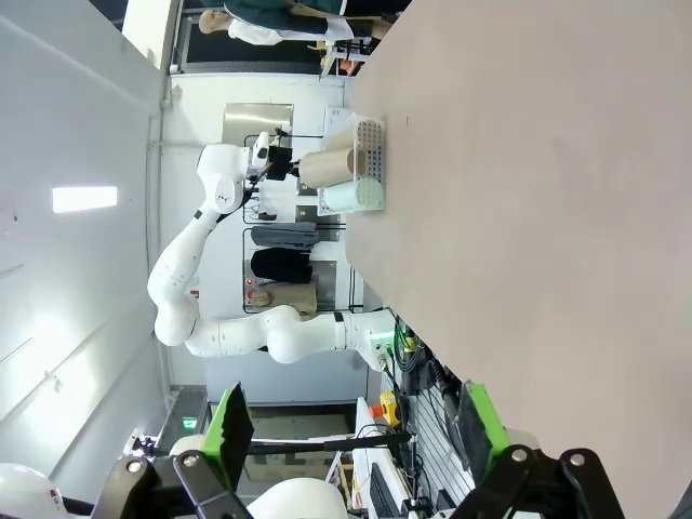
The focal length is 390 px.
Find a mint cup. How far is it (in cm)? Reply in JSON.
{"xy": [351, 195], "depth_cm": 81.2}
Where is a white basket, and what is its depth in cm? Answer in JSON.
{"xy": [368, 151], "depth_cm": 79.9}
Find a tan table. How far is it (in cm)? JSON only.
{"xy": [541, 216], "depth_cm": 31.6}
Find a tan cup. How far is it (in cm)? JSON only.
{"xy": [325, 164], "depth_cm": 83.2}
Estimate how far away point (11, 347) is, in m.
1.441
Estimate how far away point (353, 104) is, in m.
1.136
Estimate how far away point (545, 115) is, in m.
0.296
